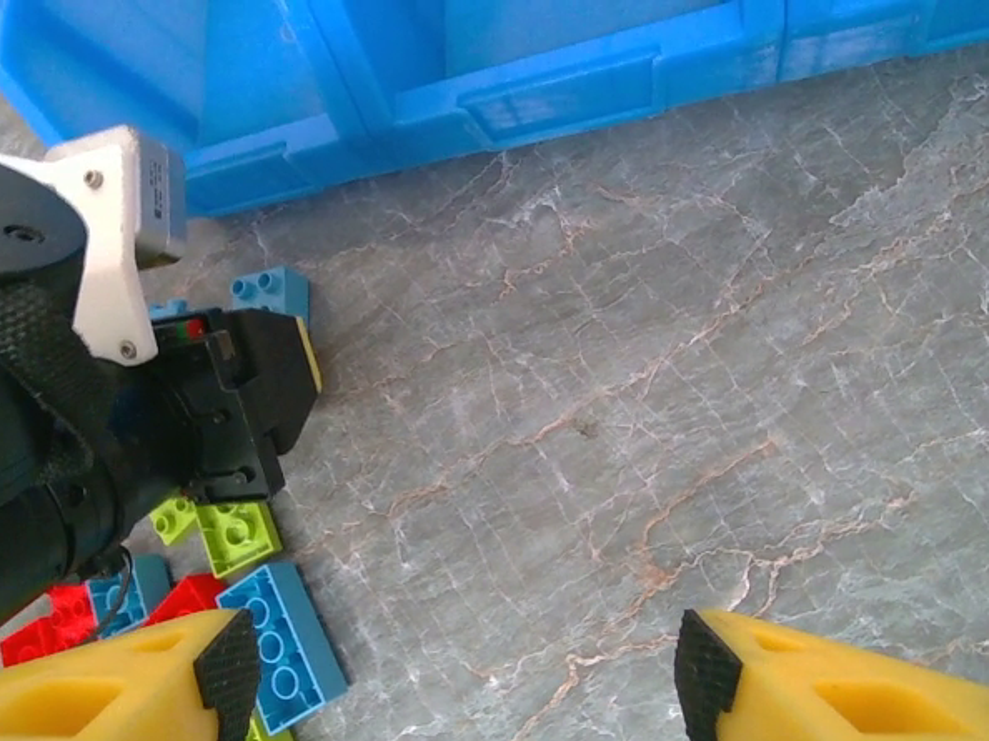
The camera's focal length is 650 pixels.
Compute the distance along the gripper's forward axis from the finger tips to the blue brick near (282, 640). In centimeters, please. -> 13.4
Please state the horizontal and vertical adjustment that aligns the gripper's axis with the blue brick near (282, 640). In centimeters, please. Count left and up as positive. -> 7.8, -14.3
